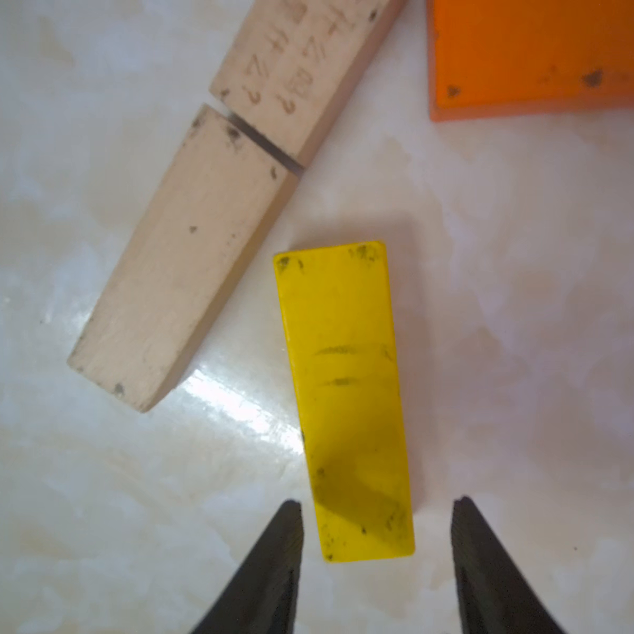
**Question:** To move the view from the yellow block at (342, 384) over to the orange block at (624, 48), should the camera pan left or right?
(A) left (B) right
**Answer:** (B) right

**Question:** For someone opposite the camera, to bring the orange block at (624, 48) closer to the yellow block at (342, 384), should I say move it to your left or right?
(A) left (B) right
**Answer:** (B) right

